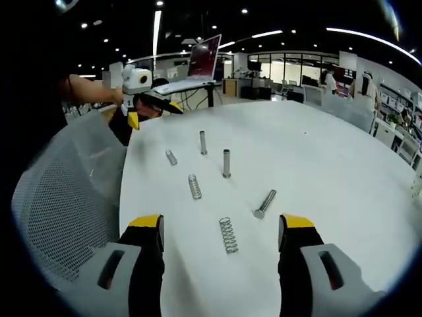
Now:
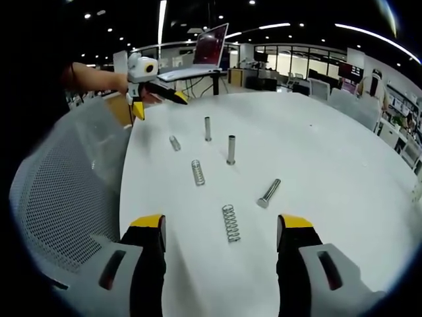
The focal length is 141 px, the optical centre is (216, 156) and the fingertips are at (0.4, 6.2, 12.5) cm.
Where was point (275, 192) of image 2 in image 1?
[271, 203]
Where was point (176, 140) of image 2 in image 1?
[172, 154]
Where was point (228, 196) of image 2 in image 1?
[225, 209]
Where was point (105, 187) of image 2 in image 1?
[103, 200]
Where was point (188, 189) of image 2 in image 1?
[186, 202]
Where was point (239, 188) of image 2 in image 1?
[235, 200]
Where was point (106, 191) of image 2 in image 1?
[105, 204]
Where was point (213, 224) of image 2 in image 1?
[211, 237]
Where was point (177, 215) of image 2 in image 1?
[176, 227]
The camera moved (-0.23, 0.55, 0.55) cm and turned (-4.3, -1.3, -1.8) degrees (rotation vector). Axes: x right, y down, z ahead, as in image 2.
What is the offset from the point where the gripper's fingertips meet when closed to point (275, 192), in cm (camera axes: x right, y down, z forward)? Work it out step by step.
Same point in image 1: (271, 203)
Lens distortion: small
Without the rotation = (271, 203) rotated by (4.3, 1.3, 1.8) degrees = (272, 194)
Parallax in x = 272 - 275 = -3 px, too small to triangulate
Estimated depth ~ 20.8 cm
Right of the camera ~ 9.6 cm
Down from the camera ~ 5.9 cm
From the fingertips = (right, down, depth) - fingertips = (9.6, 5.9, 20.8) - (0.4, 6.2, 12.5) = (9.2, -0.3, 8.3) cm
Between the fingers? no
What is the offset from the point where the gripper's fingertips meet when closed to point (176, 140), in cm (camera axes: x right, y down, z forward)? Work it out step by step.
Same point in image 1: (172, 154)
Lens distortion: small
Without the rotation = (172, 154) rotated by (4.3, 1.3, 1.8) degrees = (176, 142)
Parallax in y = 142 - 140 = 2 px, too small to triangulate
Estimated depth ~ 32.8 cm
Right of the camera ~ -9.7 cm
Down from the camera ~ -3.8 cm
From the fingertips = (right, down, depth) - fingertips = (-9.7, -3.8, 32.8) - (0.4, 6.2, 12.5) = (-10.1, -10.0, 20.3) cm
Between the fingers? no
